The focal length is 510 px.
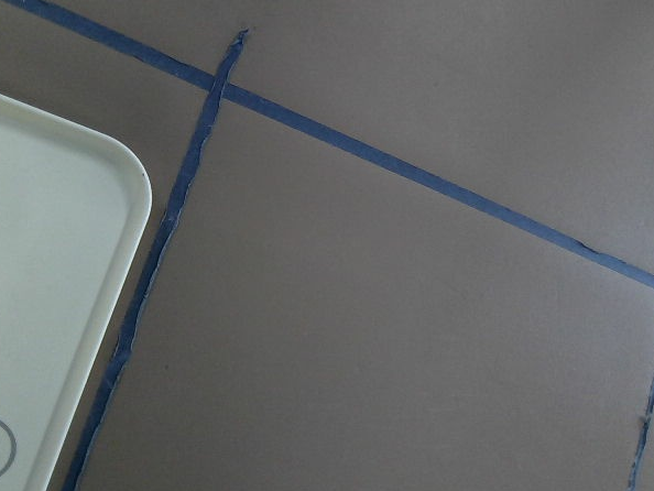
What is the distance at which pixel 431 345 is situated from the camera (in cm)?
35.0

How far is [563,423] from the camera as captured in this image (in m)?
0.387

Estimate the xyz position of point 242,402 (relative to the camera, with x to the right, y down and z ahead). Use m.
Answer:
(-0.050, 0.094, 0.305)

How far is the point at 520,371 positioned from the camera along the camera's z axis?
0.375 metres

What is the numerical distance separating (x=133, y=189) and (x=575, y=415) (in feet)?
1.160

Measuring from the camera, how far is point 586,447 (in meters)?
0.394

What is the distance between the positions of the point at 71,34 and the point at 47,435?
0.216 meters

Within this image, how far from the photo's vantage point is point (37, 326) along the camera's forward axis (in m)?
0.266

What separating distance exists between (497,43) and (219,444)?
332 mm

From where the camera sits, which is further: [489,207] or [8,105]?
[489,207]

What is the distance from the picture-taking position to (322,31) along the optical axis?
328mm

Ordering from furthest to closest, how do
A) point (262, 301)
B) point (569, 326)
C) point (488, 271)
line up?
point (569, 326) > point (488, 271) > point (262, 301)

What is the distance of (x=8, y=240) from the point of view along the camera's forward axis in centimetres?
26.3

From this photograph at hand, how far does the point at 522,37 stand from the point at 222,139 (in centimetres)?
23.9

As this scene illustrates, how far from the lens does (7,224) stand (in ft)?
0.862

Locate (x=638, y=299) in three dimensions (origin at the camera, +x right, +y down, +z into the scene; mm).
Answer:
(251, 44, 416)

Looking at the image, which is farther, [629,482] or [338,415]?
[629,482]

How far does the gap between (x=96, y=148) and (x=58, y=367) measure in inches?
4.66

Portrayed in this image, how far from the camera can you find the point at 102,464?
10.92 inches

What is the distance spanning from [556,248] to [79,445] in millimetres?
344

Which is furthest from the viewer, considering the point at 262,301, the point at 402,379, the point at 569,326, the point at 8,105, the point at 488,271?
the point at 569,326

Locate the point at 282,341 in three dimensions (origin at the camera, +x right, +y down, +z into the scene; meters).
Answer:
(-0.027, 0.059, 0.315)
